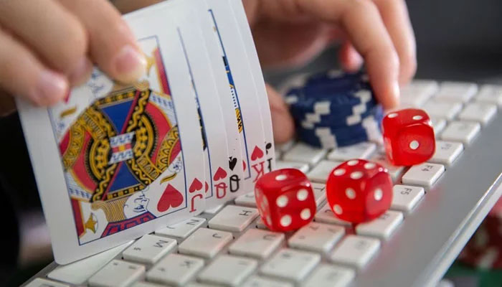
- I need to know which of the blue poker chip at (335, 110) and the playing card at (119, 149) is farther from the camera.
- The blue poker chip is farther.
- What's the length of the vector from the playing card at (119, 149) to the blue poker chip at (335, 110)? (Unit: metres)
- Around 0.104 meters, point to point.
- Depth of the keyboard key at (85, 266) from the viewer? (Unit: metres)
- Roughly 0.298 meters.
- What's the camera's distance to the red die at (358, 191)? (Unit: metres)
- Roughly 0.293 meters.
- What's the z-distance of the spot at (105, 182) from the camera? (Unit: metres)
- Looks like 0.302 meters.
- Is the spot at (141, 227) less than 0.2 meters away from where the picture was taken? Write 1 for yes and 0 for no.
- 0
